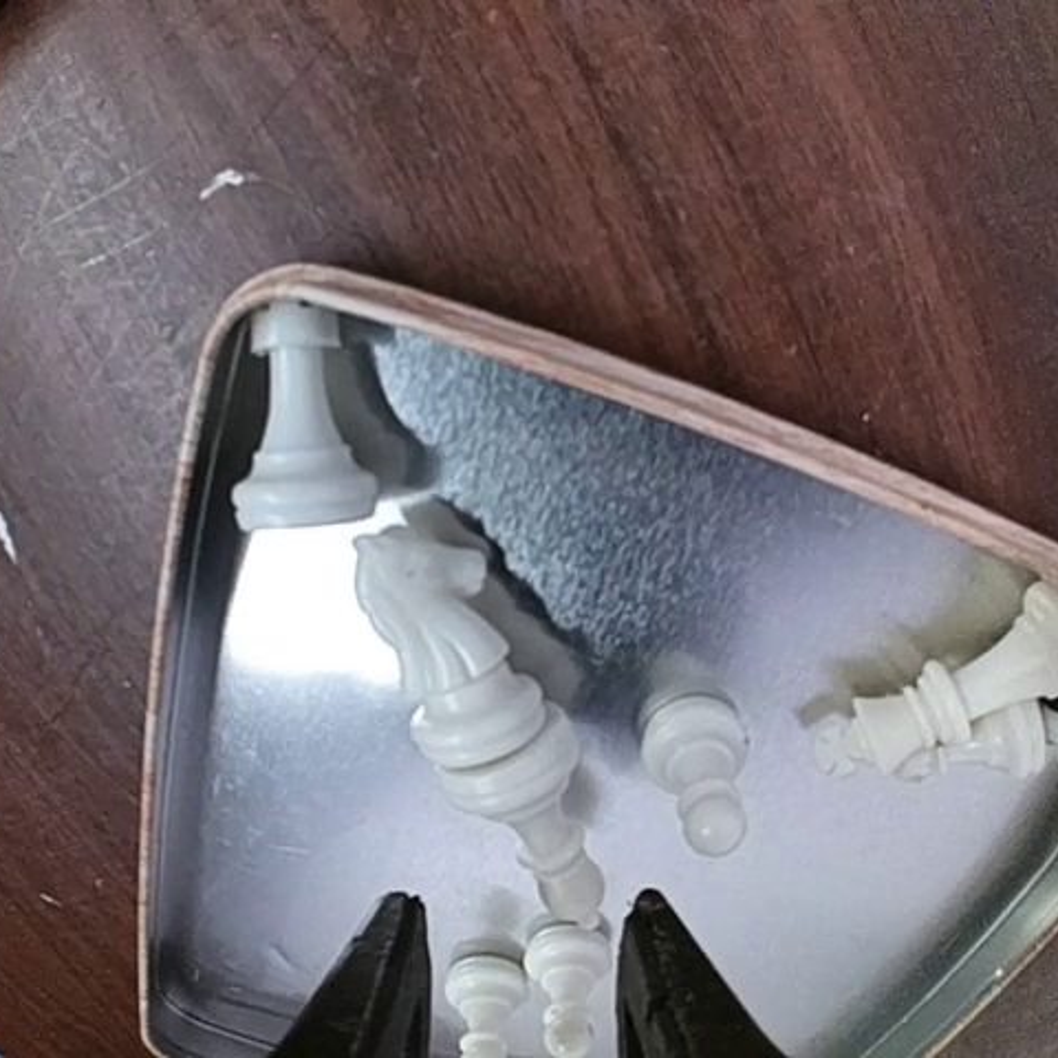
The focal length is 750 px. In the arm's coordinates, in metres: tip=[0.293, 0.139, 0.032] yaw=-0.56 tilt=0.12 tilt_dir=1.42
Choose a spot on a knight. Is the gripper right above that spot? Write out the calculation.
Knight: pixel (444, 640)
Spot straight below the gripper: (527, 820)
Error right in the image ≈ -0.009 m
Error up in the image ≈ 0.039 m
Image right, in the arm's axes = (cos(yaw), sin(yaw)) = (cos(-0.56), sin(-0.56)) = (0.847, -0.531)
Image up, in the arm's axes = (-sin(yaw), cos(yaw)) = (0.531, 0.847)
Move = error right × image right + error up × image up = -0.009 × (0.847, -0.531) + 0.039 × (0.531, 0.847) = (0.013, 0.038) m
Target = tip + move = (0.293, 0.139) + (0.013, 0.038) = (0.306, 0.177) m
Length of the move = √(0.013² + 0.038²) = 0.040 m
Lined up (within 0.02 m)? 0.040 ≥ 0.02, so no
